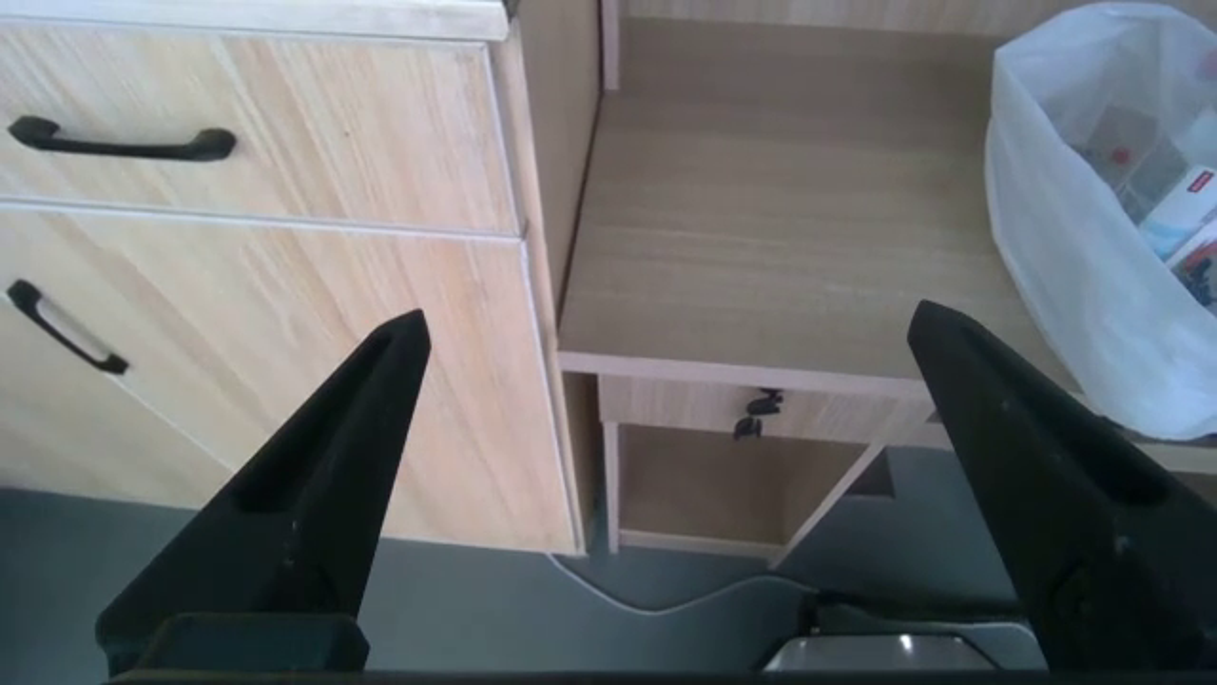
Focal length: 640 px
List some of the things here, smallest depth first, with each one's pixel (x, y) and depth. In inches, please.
- light wood cabinet: [225, 200], 15.5 in
- white plastic bag: [1141, 351], 15.9 in
- light wood cabinet: [772, 198], 22.2 in

